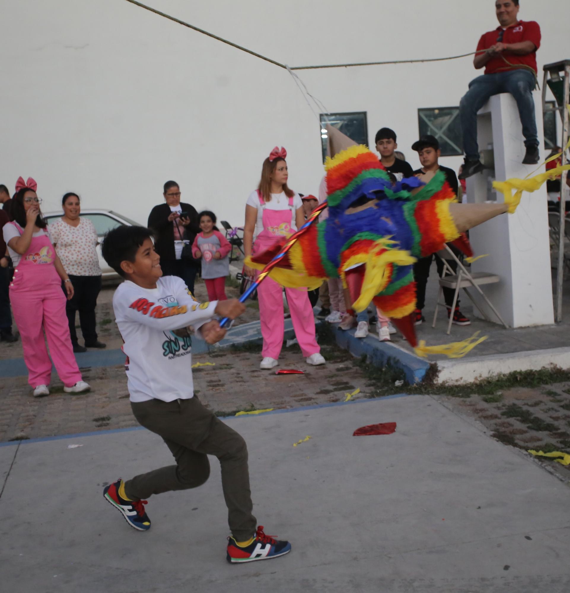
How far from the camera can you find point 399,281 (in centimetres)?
226

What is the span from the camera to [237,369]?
5.30 meters

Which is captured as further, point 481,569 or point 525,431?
point 525,431

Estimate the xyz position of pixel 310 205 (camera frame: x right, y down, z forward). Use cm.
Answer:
(25, -88, 652)

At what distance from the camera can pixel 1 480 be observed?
3223 millimetres

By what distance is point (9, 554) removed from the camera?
2512 mm

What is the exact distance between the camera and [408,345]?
4773 millimetres

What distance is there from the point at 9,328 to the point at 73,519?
4.77 metres

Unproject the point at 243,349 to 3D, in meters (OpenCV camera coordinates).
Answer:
(-0.37, 0.48, 6.00)

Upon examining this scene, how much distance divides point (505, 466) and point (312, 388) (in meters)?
1.81

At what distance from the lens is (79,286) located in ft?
19.4

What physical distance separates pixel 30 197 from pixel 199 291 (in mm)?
5009

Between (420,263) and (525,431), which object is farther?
(420,263)

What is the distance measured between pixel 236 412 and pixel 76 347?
2712mm

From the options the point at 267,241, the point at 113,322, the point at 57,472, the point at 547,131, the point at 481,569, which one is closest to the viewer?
the point at 481,569

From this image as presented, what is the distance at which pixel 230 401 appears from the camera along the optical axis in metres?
4.38

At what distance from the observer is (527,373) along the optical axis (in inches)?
163

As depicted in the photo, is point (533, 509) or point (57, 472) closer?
point (533, 509)

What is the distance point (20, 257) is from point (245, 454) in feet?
9.80

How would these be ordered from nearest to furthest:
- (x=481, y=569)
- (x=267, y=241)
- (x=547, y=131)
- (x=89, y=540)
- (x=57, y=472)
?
(x=481, y=569), (x=89, y=540), (x=57, y=472), (x=267, y=241), (x=547, y=131)

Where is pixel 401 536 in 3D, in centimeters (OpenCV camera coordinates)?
(43, 87, 244)

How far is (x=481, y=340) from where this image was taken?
252 centimetres

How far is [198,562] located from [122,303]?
96 centimetres
